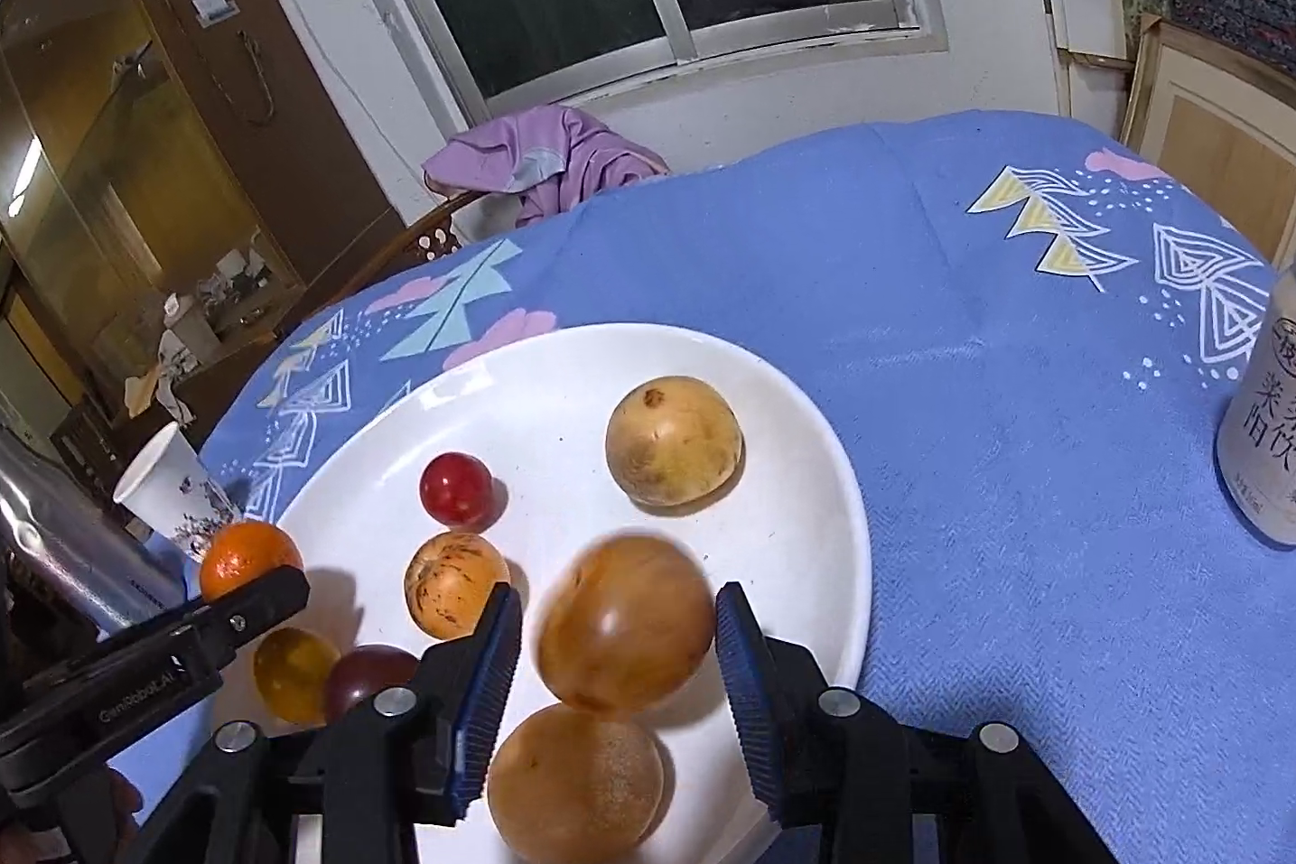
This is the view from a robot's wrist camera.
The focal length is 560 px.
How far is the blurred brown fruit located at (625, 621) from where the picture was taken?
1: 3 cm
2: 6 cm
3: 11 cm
3
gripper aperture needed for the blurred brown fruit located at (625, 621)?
3 cm
